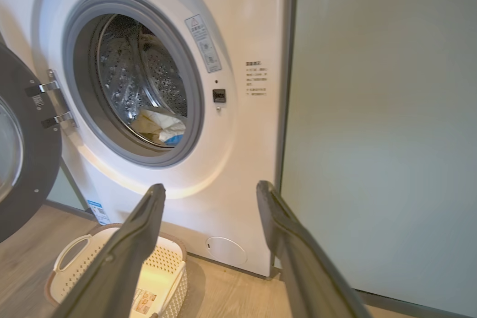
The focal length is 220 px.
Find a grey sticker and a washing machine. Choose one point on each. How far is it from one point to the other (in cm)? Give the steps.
Grey sticker: pixel (203, 43), depth: about 32.1 cm
Washing machine: pixel (240, 146), depth: about 37.5 cm
Difference across the image: about 15.9 cm
Depth difference = 37.5 - 32.1 = 5.4 cm
Straight-line distance = sqrt(difference across the image^2 + depth difference^2) = sqrt(15.9^2 + 5.4^2) = 16.8 cm
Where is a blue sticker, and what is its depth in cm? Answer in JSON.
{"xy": [98, 212], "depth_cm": 74.0}
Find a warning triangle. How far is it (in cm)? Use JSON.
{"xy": [194, 21], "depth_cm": 30.9}
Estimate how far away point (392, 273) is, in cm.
40.3
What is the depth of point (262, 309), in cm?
52.6
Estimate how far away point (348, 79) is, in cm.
26.4
